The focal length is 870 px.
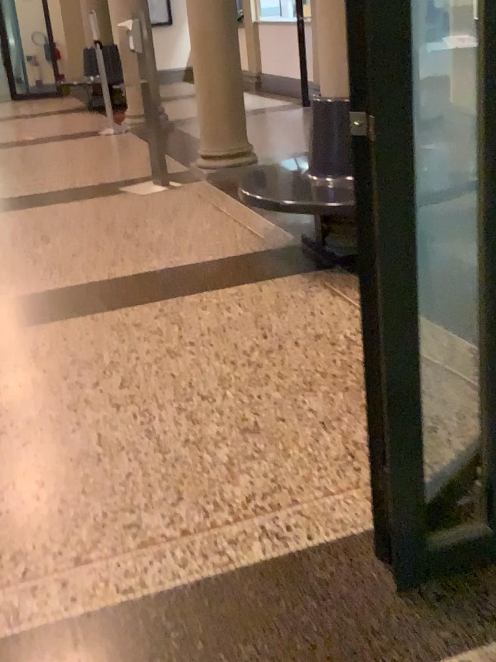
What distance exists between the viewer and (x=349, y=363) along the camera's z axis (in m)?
3.50

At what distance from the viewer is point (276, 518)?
255 centimetres

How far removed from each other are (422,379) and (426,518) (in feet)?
1.22

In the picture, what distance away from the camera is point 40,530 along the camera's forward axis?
2.59m

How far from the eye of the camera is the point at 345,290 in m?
4.31

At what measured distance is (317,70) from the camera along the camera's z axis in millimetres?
4476

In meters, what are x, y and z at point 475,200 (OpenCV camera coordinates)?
(0.51, -0.29, 1.92)

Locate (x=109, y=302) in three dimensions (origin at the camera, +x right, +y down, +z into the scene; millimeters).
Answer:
(-704, -146, 4425)

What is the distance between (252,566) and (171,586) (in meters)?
0.22

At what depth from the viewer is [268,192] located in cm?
448

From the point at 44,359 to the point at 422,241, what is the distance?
81.1 inches

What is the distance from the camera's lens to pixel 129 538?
252cm

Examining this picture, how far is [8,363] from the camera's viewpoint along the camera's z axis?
3814 mm

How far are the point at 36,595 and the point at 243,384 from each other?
1309mm

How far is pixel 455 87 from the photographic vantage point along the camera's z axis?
80.7 inches

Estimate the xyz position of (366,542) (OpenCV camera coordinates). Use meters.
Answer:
(0.32, 0.57, 2.39)
